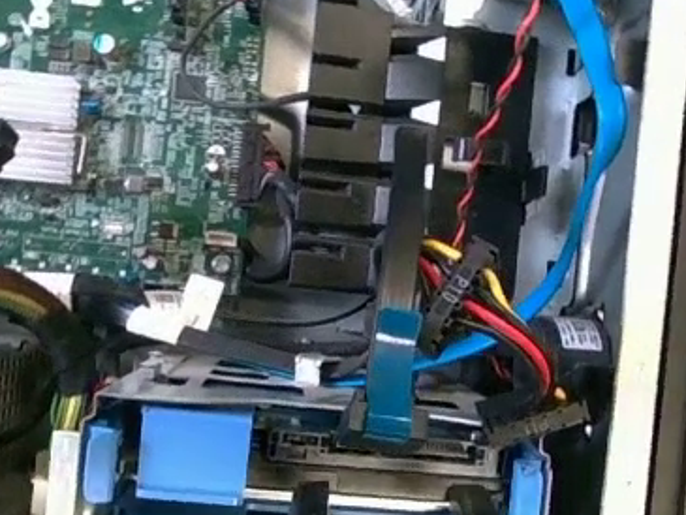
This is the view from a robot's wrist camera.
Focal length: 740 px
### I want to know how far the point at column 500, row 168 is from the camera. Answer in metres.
0.237m.

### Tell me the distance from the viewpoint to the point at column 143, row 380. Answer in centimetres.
20.5cm.

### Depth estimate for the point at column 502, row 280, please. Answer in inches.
9.3in.

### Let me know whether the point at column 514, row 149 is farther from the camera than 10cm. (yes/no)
Yes.

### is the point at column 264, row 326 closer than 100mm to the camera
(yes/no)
No.

